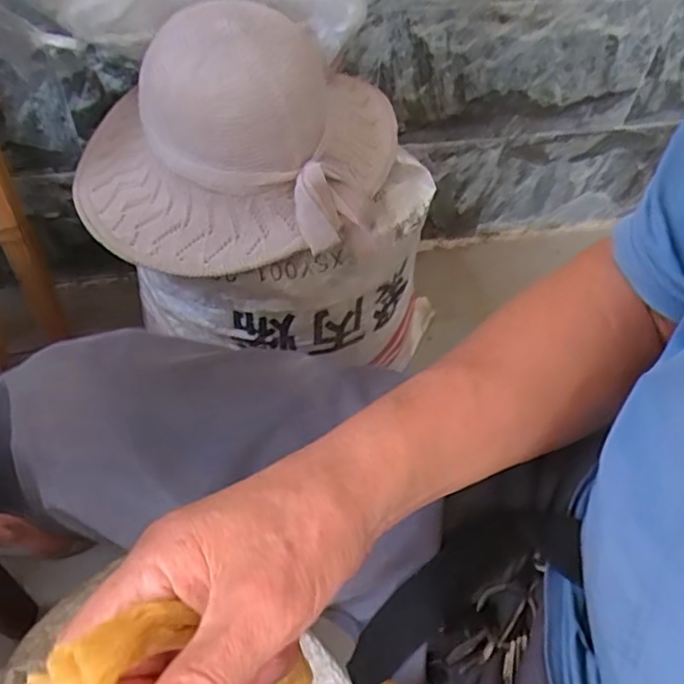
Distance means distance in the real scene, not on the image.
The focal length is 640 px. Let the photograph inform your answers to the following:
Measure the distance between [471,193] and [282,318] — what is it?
0.552 m

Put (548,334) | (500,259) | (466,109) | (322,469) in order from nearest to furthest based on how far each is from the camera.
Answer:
1. (322,469)
2. (548,334)
3. (466,109)
4. (500,259)

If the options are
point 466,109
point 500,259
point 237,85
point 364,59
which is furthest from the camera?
point 500,259

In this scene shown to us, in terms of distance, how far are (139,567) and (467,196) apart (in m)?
0.938

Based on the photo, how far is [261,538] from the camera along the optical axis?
0.223 meters

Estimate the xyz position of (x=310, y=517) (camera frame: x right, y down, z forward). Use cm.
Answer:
(-1.1, 6.3, 22.9)

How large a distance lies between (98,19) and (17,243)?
26.5cm

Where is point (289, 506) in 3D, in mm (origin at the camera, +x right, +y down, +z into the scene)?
(-19, 59, 231)

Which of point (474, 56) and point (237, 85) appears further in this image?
point (474, 56)

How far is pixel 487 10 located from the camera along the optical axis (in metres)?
0.830

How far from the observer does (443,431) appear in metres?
0.274

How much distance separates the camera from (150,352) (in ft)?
1.306

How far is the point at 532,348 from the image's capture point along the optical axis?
12.36 inches

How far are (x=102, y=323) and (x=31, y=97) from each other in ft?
1.458

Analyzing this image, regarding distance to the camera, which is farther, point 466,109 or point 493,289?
point 493,289

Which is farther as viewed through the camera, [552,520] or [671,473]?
[552,520]

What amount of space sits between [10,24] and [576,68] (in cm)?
72.1

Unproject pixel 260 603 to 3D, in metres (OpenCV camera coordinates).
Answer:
(-0.026, 0.084, 0.206)

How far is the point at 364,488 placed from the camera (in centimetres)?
24.7

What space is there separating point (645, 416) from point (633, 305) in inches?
3.05

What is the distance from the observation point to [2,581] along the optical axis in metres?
0.624

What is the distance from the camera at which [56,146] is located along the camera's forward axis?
32.80 inches

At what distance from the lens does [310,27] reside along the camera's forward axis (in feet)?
1.980
